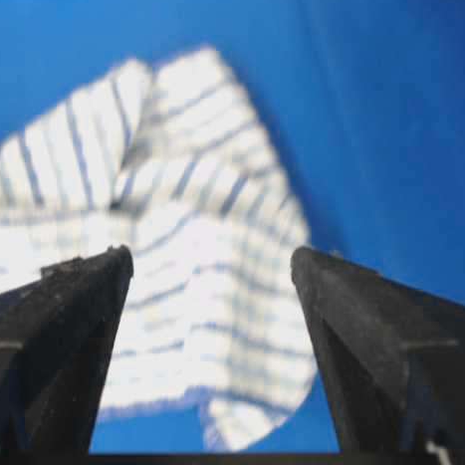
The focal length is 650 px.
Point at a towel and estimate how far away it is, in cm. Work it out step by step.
Location: (154, 160)
Opposite edges: (52, 108), (246, 446)
Size in pixels = sqrt((246 - 52)^2 + (446 - 108)^2) = 390 px
Real size: about 21.1 cm
Depth = focal length * real size / size in pixels = 650 * 21.1 / 390 = 35.2 cm
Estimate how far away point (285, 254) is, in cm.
34.7
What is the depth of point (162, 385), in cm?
32.9
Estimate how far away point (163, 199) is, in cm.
34.3
